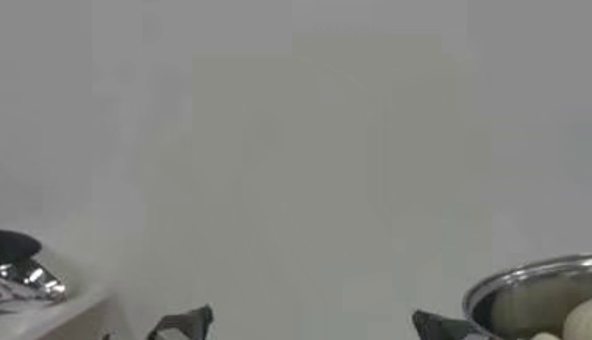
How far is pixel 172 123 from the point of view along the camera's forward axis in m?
0.731

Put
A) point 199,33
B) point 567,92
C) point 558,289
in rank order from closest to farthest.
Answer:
1. point 558,289
2. point 567,92
3. point 199,33

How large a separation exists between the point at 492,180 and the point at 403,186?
0.115m

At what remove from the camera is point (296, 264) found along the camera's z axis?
28.07 inches

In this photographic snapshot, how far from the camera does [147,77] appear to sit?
0.734 meters

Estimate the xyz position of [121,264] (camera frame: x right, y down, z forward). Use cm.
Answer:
(-25.9, 14.0, 75.2)

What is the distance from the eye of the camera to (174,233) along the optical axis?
0.737 meters

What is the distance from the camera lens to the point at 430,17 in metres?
0.673

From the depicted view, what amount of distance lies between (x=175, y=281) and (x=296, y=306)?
0.588 ft

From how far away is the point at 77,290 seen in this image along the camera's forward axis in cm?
71.8

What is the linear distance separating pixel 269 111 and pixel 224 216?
0.524ft

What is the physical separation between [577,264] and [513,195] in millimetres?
202

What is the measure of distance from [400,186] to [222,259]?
27.0cm

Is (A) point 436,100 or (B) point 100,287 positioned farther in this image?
(B) point 100,287

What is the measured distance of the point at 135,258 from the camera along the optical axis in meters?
0.748

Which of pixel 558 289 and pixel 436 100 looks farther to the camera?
pixel 436 100

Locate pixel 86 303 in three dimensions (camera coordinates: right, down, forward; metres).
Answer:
(-0.284, 0.181, 0.686)

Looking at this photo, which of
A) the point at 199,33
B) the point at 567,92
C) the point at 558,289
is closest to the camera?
the point at 558,289

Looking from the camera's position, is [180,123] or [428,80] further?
[180,123]

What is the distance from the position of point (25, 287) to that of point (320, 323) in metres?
0.400

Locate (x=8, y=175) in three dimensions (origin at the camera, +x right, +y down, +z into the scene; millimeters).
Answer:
(-436, 9, 774)

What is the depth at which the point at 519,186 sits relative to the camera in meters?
0.665

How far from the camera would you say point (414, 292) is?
27.22 inches
